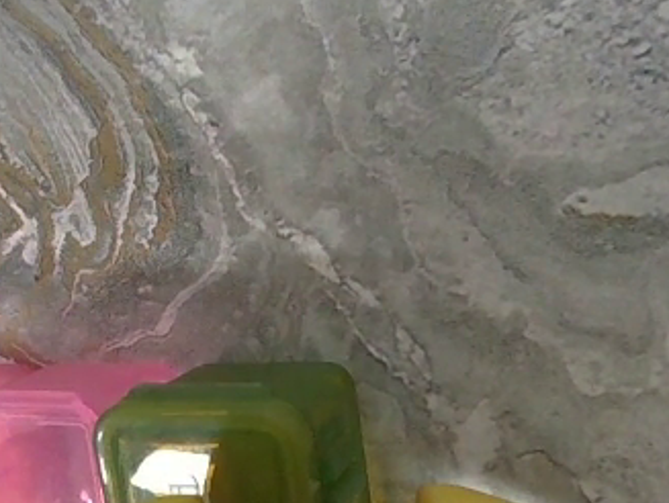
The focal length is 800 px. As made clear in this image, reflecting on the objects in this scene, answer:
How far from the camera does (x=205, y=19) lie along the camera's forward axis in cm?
11.0

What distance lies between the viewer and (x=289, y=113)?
0.108 m

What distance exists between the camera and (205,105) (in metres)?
0.112

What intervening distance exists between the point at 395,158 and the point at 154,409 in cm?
4.3

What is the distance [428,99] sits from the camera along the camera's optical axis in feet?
0.328

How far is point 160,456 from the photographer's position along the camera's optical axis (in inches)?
3.70

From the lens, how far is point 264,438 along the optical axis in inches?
3.49

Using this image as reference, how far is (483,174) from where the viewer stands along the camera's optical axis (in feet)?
0.325

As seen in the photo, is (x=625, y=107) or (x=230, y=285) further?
(x=230, y=285)

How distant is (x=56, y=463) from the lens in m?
0.106

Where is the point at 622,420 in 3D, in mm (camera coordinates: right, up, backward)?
(35, -20, -98)

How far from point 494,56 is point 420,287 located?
3.1cm

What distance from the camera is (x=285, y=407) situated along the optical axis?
0.091 meters

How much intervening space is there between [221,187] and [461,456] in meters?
0.049

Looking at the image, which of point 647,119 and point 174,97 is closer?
point 647,119

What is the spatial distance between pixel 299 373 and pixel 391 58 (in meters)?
0.042

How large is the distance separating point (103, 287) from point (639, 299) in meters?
0.078

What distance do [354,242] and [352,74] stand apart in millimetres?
22

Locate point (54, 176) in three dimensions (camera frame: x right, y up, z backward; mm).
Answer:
(-45, 12, -125)

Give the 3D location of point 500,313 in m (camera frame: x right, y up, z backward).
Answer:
(0.021, -0.008, -0.101)

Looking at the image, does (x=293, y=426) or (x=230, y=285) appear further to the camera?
(x=230, y=285)
